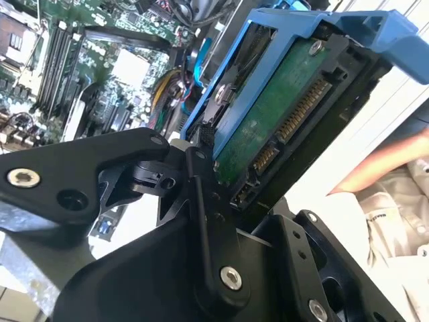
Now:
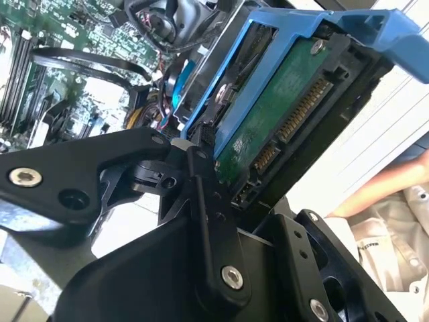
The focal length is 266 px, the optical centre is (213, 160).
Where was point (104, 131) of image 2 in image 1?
[129, 112]
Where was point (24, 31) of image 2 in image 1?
[61, 22]
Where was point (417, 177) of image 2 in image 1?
[421, 149]
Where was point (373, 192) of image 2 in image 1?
[378, 166]
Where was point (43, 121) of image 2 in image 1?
[81, 100]
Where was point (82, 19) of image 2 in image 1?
[110, 9]
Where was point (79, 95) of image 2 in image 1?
[106, 79]
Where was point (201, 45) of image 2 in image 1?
[218, 21]
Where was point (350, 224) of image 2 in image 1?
[358, 199]
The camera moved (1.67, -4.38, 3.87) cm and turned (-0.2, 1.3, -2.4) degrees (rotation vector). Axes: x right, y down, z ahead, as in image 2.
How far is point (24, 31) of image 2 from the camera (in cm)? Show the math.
Match in image 1: (61, 22)
Lens distortion: small
With the camera's turn undone = (61, 22) rotated by (0.2, -1.3, 2.4) degrees = (59, 13)
Parallax in x = 59 - 24 = 35 px
Pixels from centre = 59 - 213 = -154 px
Depth = (focal length * move right - pixels from centre * move ahead) / parallax = (266 * 1.67 - (-154) * 3.87) / 35 = (444.22 - (-595.98)) / 35 = 1040.2 / 35 = 29.7 cm
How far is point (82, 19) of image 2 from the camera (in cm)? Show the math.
Match in image 1: (110, 9)
Lens distortion: small
With the camera's turn undone = (110, 9) rotated by (0.2, -1.3, 2.4) degrees = (109, 2)
Parallax in x = 109 - 82 = 27 px
Pixels from centre = 109 - 213 = -104 px
Depth = (focal length * move right - pixels from centre * move ahead) / parallax = (266 * 1.67 - (-104) * 3.87) / 27 = (444.22 - (-402.48)) / 27 = 846.7 / 27 = 31.4 cm
